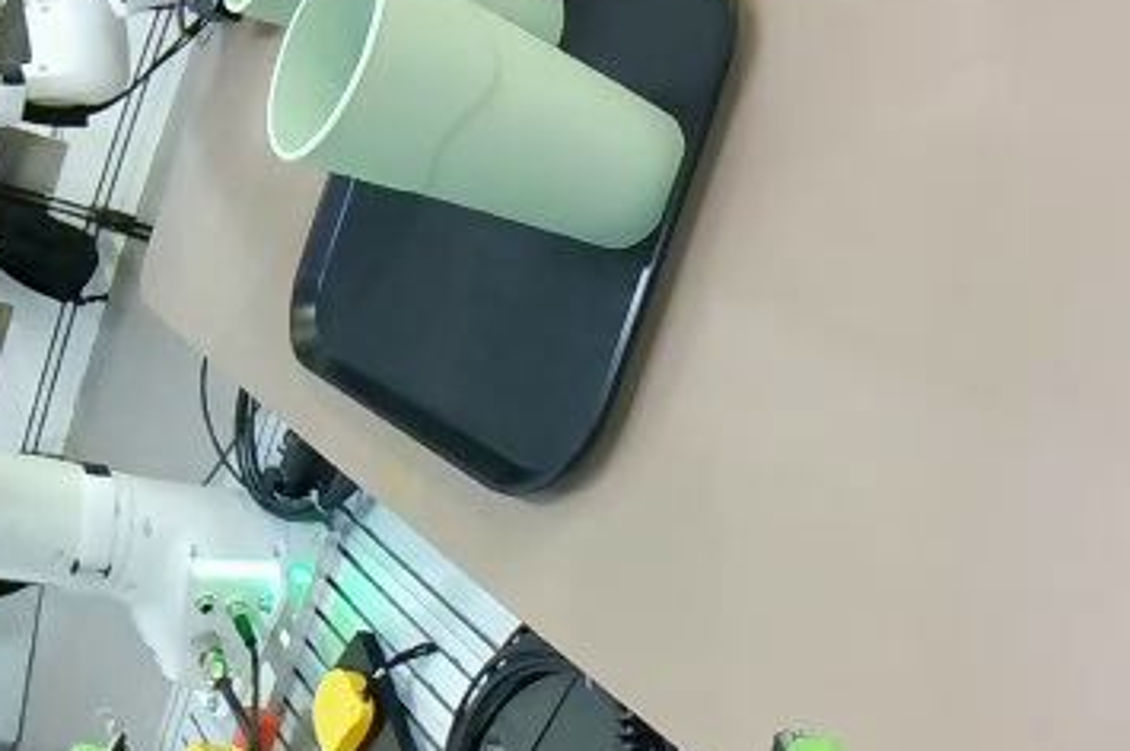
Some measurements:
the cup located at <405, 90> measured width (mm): 73
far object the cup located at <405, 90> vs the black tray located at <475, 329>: black tray
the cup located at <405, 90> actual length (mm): 169
